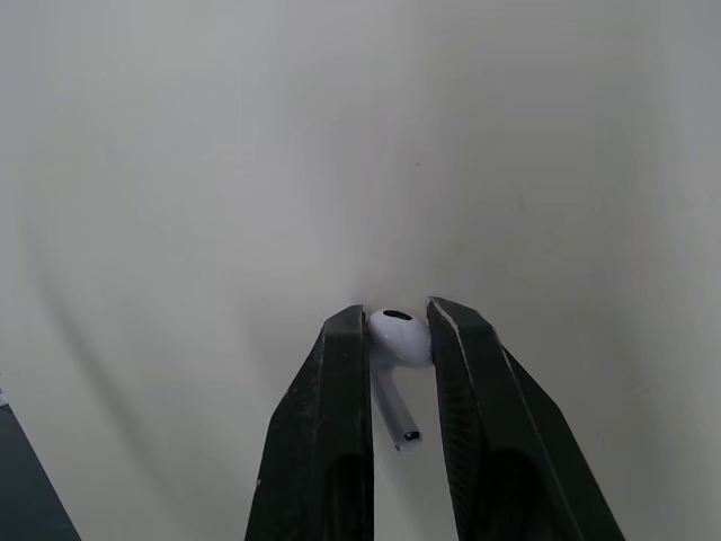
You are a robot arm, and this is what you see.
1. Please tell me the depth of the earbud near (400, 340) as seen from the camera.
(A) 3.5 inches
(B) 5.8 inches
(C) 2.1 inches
(A)
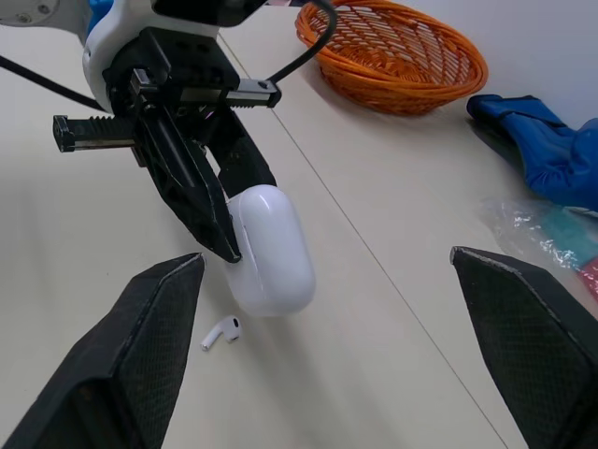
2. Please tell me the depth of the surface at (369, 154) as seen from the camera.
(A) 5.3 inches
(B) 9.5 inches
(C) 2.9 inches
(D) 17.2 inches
(D)
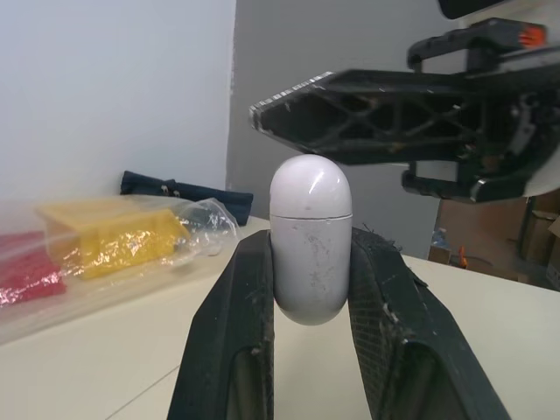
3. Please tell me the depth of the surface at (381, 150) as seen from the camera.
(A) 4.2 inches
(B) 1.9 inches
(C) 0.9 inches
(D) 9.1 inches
(A)
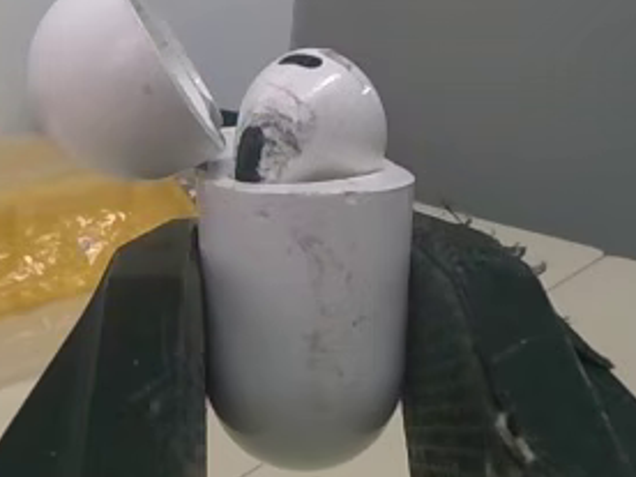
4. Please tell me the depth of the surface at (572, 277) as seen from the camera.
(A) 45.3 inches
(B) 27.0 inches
(B)
